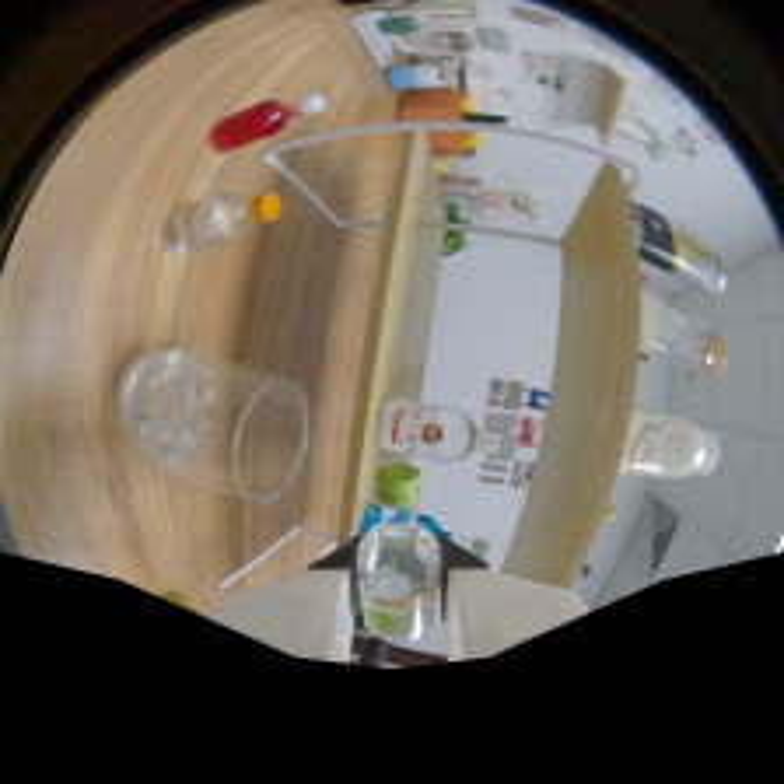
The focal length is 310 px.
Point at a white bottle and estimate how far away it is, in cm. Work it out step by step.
Position in the image: (404, 425)
Endpoints: (381, 422), (474, 439)
Span in pixels = sqrt((474 - 381)**2 + (439 - 422)**2) = 95 px
Actual span ~ 6.3 cm
Depth = focal length * actual span / span in pixels = 310 * 6.3 / 95 = 20.6 cm
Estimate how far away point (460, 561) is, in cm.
10.2
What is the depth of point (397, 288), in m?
0.203
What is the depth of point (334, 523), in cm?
59.8
